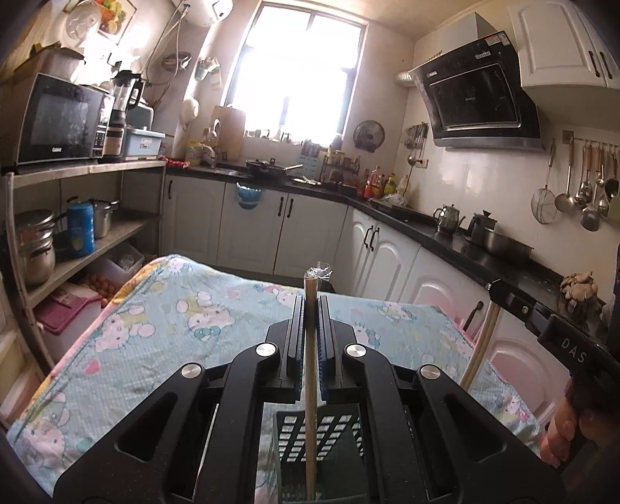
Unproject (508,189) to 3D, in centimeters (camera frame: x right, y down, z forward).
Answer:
(101.9, -29.4, 87.6)

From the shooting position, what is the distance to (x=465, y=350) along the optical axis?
1.421 ft

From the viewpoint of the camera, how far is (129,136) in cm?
83.6

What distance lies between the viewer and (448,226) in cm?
99.2

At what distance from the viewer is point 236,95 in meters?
1.790

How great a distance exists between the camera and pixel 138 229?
1.066 m

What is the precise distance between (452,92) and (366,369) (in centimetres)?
159.7

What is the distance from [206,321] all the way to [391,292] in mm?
811

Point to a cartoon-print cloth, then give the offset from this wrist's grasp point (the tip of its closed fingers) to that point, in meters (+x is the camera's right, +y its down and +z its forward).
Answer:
(155,341), offset (-0.234, 0.109, 0.158)

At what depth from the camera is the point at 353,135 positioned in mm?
1960

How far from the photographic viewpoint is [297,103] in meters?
1.907

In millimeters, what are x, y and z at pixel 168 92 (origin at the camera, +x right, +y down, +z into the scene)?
(-1072, -1180, 1294)

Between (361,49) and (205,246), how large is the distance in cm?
230.8

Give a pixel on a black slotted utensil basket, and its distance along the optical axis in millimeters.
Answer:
(333, 438), 159 millimeters

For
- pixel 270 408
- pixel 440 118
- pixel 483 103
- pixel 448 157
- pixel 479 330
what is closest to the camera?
pixel 270 408

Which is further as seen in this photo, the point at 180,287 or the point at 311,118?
the point at 311,118

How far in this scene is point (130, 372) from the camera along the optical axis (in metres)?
0.217

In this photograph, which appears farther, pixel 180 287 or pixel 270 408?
pixel 180 287

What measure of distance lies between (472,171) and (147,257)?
1994mm
